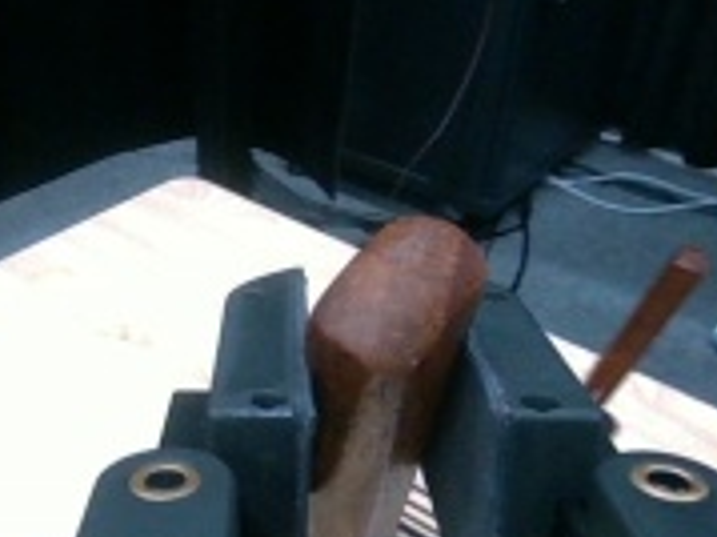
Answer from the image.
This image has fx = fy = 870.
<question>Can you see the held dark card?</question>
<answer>No.</answer>
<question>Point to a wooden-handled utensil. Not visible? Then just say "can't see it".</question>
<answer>(390, 354)</answer>
